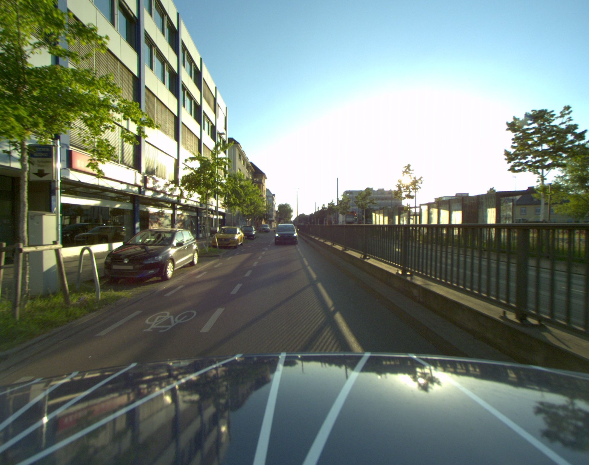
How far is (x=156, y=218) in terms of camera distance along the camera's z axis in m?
16.6

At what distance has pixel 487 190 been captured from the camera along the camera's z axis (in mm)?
30155

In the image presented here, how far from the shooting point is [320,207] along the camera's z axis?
69.1 m

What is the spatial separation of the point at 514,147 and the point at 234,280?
11477 millimetres

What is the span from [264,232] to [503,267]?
42.9 meters

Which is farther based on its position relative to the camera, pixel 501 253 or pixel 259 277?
pixel 259 277

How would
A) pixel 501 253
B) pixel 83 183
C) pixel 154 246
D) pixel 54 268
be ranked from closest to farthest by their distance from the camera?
1. pixel 501 253
2. pixel 54 268
3. pixel 154 246
4. pixel 83 183

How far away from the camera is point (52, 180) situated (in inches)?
188

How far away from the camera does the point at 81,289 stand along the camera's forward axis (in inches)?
227

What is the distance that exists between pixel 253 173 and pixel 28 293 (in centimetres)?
6080

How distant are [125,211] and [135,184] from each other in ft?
5.04

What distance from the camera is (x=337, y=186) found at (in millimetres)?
45207

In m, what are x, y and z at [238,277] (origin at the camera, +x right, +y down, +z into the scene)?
(-1.82, 1.46, 7.98)

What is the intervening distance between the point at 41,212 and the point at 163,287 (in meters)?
6.51

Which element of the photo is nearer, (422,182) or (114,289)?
(114,289)

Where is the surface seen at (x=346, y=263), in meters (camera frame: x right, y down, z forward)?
(1.80, 1.10, 8.91)

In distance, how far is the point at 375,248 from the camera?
6.56m

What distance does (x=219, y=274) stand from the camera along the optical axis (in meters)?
8.52

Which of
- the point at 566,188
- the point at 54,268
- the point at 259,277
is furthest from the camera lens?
the point at 566,188

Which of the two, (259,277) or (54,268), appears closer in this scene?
(54,268)

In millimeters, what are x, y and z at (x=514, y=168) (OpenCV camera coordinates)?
(8175, -2407, 9648)

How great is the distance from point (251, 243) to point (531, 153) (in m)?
18.4

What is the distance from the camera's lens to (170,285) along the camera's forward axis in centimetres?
692
